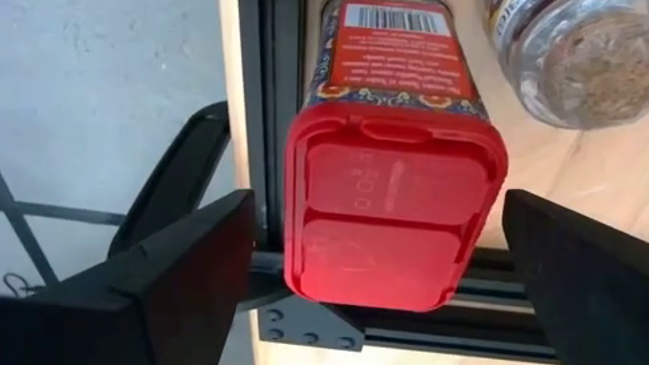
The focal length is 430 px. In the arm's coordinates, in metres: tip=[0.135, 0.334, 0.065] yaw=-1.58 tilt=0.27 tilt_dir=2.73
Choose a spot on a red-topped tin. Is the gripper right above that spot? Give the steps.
Red-topped tin: pixel (392, 157)
Where the gripper would land: (386, 208)
Error right in the image ≈ 0.001 m
Error up in the image ≈ 0.026 m
Image right, in the arm's axes = (cos(yaw), sin(yaw)) = (cos(-1.58), sin(-1.58)) = (-0.009, -1.000)
Image up, in the arm's axes = (-sin(yaw), cos(yaw)) = (1.000, -0.009)
Move = error right × image right + error up × image up = 0.001 × (-0.009, -1.000) + 0.026 × (1.000, -0.009) = (0.026, -0.001) m
New position = tip + move = (0.135, 0.334) + (0.026, -0.001) = (0.161, 0.333) m
Distance to move = √(0.026² + (-0.001)²) = 0.026 m
Lined up (within 0.02 m)? 0.026 ≥ 0.02, so no
